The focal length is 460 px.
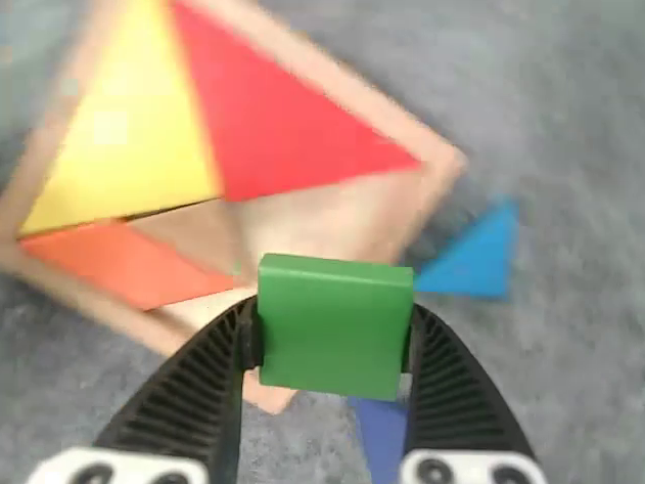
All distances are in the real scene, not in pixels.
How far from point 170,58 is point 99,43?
0.023 metres

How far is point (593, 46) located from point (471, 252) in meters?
0.082

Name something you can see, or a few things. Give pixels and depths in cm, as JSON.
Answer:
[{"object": "light blue triangle", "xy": [472, 258], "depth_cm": 17.2}]

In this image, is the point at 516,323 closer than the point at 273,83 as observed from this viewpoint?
No

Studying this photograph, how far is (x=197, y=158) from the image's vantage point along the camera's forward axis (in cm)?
15.7

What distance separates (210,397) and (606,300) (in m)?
0.164

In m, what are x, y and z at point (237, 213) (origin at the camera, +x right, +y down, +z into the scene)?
(-0.031, -0.011, 0.172)

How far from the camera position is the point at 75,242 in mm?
164

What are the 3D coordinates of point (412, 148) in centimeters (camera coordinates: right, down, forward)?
(3.1, -3.2, 16.1)

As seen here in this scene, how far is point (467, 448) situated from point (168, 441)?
0.051 meters

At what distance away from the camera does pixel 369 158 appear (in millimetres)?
158

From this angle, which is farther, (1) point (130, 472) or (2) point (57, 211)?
(2) point (57, 211)

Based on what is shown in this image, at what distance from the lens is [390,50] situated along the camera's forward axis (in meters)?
0.160

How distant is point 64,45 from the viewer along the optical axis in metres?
0.157

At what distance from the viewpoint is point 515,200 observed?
0.175 metres

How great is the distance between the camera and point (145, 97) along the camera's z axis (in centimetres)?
15.2

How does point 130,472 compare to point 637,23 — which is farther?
point 637,23

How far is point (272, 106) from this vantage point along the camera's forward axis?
15.3 centimetres
